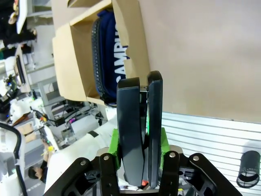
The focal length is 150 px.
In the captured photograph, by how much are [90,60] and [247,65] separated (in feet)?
1.341

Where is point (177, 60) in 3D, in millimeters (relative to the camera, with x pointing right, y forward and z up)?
(100, 301, 85)

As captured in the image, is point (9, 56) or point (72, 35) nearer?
point (72, 35)

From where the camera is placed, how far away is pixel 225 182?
71mm

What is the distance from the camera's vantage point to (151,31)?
311mm

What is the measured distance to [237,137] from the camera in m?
0.384

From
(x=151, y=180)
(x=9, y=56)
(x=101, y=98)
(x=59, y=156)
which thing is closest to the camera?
(x=151, y=180)

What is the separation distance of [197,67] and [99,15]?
0.246m

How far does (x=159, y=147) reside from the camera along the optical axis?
12.0 centimetres

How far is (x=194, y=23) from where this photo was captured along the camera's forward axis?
0.798ft

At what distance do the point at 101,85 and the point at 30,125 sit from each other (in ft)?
8.787

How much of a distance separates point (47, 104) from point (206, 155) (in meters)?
1.882

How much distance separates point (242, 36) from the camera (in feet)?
0.631

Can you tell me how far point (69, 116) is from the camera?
80.20 inches

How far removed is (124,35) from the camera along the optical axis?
0.905 feet

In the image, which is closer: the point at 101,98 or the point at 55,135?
the point at 101,98

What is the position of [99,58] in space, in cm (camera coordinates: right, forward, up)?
(-6.6, 30.7, 9.2)
